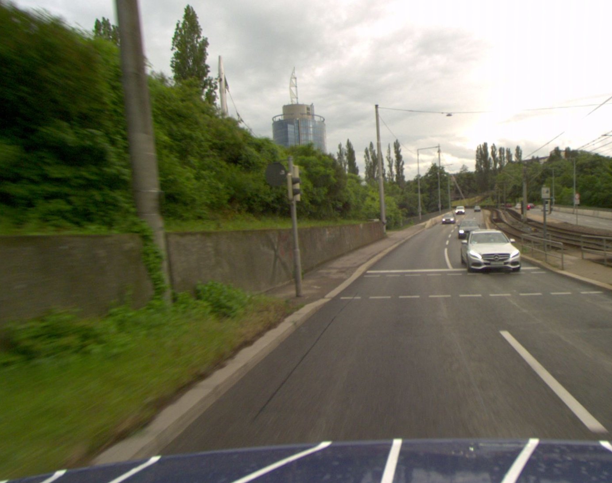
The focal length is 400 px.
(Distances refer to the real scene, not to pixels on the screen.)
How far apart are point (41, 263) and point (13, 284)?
405mm

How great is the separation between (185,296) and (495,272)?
10928mm

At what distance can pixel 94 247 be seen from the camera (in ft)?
19.7

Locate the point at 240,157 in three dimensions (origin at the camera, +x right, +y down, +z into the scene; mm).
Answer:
(-2297, -3253, 16667)

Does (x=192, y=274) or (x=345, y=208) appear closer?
(x=192, y=274)

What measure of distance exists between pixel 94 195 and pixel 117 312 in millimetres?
2672

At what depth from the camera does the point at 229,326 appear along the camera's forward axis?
6961 millimetres

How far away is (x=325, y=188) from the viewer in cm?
2062

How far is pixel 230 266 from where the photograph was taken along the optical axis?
944 centimetres

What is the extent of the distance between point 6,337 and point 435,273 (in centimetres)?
1250

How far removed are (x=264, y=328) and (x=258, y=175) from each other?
10300mm

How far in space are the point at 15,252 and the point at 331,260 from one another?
44.5 ft

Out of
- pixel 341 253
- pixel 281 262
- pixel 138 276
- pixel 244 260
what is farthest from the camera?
pixel 341 253

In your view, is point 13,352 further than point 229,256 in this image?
No

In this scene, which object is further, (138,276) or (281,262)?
(281,262)

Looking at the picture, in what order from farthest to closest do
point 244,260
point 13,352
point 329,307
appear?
point 244,260, point 329,307, point 13,352

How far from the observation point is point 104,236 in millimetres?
8061

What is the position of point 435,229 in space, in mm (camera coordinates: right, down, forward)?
(15125, -1313, 44225)

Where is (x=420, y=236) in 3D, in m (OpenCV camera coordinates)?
(10.72, -0.45, 35.79)

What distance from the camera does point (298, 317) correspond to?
7911 mm

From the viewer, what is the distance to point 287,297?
1104cm

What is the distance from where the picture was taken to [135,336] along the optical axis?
582 centimetres

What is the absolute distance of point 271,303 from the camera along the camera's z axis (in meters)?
9.02
